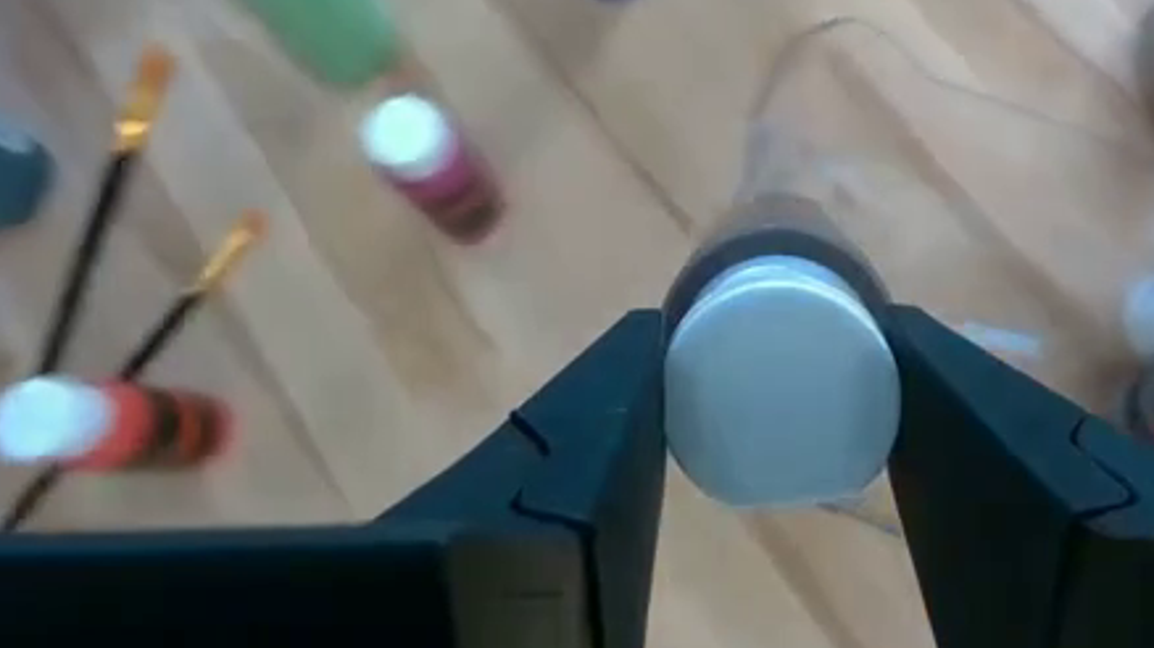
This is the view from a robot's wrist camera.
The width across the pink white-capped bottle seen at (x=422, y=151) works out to 31 mm.
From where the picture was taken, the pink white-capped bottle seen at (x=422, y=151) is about 314 mm away.
